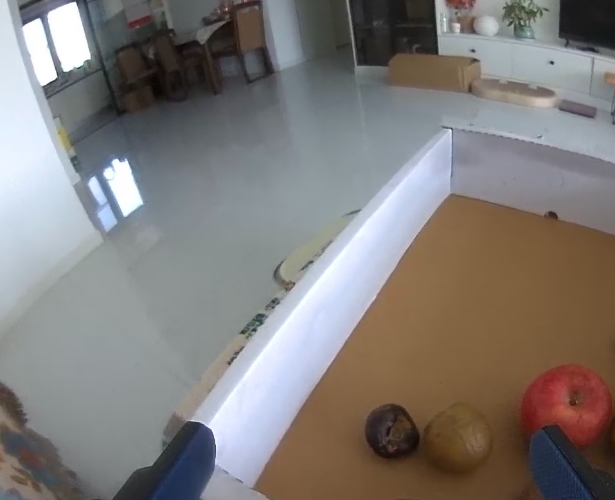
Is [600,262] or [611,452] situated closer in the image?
[611,452]

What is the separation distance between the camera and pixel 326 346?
323 mm

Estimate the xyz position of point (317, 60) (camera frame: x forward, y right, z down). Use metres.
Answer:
(4.235, 0.046, -2.198)

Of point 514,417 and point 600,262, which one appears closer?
point 514,417

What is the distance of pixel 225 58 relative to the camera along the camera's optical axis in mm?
3975

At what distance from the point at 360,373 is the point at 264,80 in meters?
4.030

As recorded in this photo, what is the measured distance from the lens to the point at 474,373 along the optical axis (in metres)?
0.298

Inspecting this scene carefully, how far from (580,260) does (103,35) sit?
18.727 ft

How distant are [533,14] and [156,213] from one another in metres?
2.790

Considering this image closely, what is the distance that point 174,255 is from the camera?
1.592 metres

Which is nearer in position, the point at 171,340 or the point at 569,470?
the point at 569,470

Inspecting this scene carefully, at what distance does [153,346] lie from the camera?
1203 millimetres

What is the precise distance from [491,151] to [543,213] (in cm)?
10.6

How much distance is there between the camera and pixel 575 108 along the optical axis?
2143 millimetres

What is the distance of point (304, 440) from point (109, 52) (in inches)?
223.26

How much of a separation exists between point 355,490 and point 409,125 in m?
2.227

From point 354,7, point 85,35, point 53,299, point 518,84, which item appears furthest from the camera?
point 85,35

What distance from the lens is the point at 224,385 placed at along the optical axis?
227 millimetres

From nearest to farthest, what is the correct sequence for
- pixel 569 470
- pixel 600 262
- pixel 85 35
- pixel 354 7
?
pixel 569 470, pixel 600 262, pixel 354 7, pixel 85 35

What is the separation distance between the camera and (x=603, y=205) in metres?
0.386

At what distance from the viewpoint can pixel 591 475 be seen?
0.204ft

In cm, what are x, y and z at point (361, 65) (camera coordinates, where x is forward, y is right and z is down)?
(329.5, 42.2, -167.6)

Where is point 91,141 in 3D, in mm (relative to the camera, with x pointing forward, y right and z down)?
(3842, -2412, -1270)
